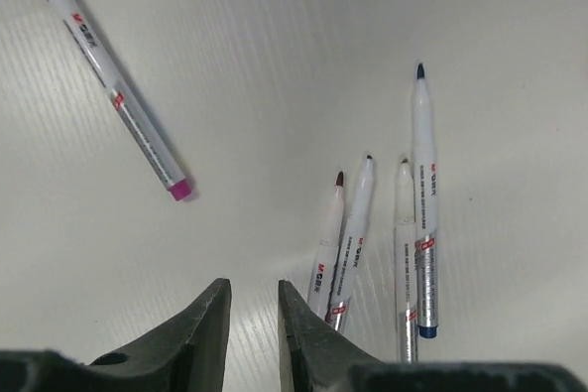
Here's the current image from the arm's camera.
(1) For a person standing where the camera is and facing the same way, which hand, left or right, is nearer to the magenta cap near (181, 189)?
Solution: left
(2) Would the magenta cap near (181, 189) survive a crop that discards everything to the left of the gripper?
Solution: no
